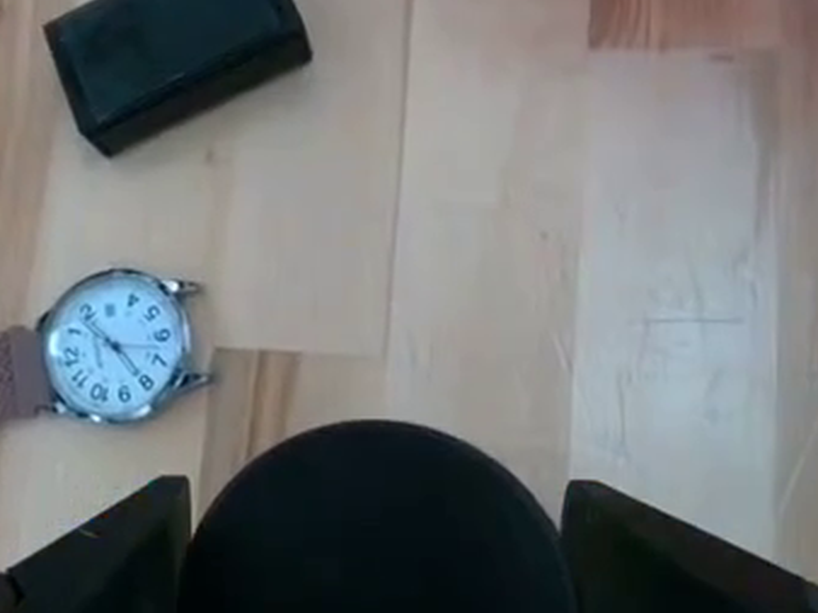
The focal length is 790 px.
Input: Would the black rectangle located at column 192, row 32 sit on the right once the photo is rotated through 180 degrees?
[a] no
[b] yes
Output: b
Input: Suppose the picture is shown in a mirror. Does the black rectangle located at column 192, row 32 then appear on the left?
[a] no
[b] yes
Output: a
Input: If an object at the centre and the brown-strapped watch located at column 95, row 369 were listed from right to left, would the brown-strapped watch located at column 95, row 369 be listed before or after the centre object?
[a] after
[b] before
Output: a
